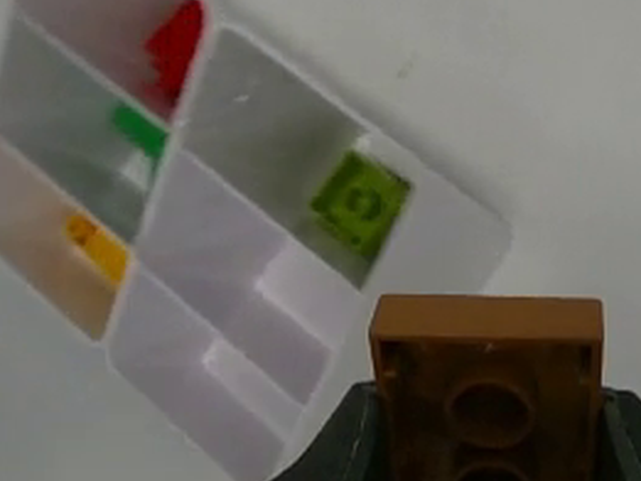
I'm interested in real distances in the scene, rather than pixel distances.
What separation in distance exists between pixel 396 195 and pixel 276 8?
137 millimetres

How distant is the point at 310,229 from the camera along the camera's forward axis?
1.292 ft

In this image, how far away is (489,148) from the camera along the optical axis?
1.426 feet

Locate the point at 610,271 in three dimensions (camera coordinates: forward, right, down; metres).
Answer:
(0.403, 0.124, 0.013)

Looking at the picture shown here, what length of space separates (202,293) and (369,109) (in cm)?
12.3

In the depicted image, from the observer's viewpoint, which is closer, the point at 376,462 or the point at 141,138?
the point at 376,462

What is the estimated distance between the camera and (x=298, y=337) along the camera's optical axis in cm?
45.6

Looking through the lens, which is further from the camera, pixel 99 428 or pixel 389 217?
pixel 99 428

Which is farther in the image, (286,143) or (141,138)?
(141,138)

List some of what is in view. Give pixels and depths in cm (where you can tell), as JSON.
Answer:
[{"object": "yellow brick", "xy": [94, 249]}, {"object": "red brick", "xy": [173, 40], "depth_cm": 45.0}, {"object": "lime brick", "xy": [357, 197], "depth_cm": 41.6}, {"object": "green brick", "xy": [136, 123]}]

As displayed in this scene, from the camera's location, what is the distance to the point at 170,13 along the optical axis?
454 millimetres

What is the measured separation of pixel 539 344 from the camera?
126mm

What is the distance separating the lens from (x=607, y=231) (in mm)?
406

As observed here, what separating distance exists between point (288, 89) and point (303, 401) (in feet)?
0.472

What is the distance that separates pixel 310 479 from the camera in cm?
10.3

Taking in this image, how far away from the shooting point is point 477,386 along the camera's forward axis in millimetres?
134

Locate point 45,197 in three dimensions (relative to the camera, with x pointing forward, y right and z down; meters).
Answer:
(0.480, -0.124, -0.019)

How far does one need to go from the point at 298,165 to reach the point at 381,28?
0.095 metres
